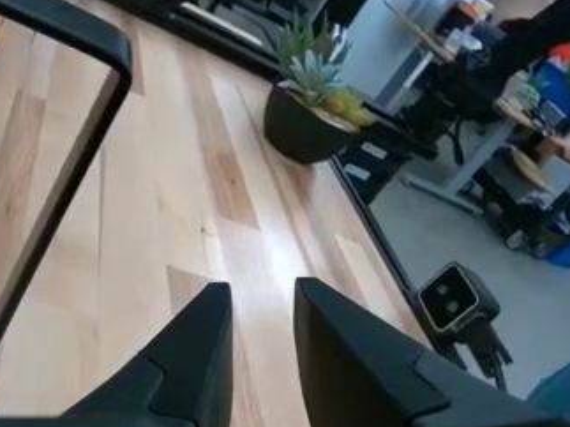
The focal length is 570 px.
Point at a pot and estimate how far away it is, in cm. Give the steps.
Location: (302, 134)
Edges: (265, 109), (336, 154)
Apparent size = sqrt((336 - 265)**2 + (154 - 109)**2) = 84 px
Actual size ~ 8.8 cm
Distance = focal length * actual size / apparent size = 570 * 8.8 / 84 = 59.7 cm
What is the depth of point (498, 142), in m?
3.464
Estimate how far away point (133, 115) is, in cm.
48.7
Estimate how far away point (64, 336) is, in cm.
26.9
